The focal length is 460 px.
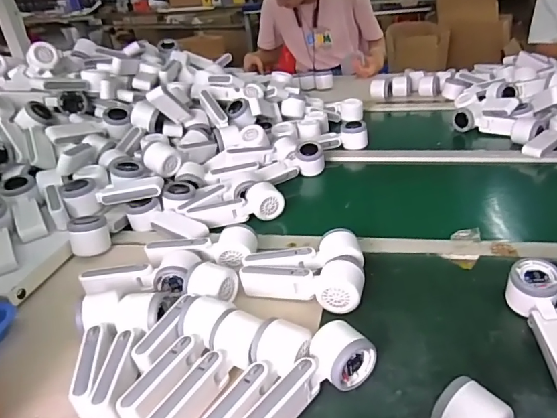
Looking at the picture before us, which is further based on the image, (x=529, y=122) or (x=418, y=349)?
(x=529, y=122)

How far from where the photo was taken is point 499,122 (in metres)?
1.000

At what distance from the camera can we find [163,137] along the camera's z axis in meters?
1.019

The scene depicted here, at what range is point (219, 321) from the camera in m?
0.548

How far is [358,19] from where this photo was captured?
1.717 metres

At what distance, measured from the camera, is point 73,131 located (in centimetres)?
100.3

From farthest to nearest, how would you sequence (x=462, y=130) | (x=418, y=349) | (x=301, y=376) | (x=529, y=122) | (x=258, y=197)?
(x=462, y=130) → (x=529, y=122) → (x=258, y=197) → (x=418, y=349) → (x=301, y=376)

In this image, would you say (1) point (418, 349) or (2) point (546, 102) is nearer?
(1) point (418, 349)

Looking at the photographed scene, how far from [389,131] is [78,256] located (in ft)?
3.228

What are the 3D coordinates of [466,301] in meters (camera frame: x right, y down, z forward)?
(0.249, 0.122, 0.587)

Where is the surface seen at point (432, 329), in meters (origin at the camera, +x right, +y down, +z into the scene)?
(0.190, 0.148, 0.553)

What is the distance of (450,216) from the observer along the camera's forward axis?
3.669 feet

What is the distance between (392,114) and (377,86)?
0.110 m

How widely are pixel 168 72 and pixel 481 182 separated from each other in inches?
32.71

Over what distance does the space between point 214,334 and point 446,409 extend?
26.2 cm

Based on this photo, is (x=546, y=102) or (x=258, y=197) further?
(x=546, y=102)

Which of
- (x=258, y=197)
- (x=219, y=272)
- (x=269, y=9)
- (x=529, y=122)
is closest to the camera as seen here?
(x=219, y=272)

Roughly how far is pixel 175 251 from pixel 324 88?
1016 mm

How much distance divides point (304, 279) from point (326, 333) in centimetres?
11.9

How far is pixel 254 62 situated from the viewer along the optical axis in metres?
1.787

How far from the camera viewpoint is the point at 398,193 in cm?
109.1

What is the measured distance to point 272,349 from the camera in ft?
1.668

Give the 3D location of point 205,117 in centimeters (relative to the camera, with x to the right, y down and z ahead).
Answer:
(-16.3, -20.9, 107.1)
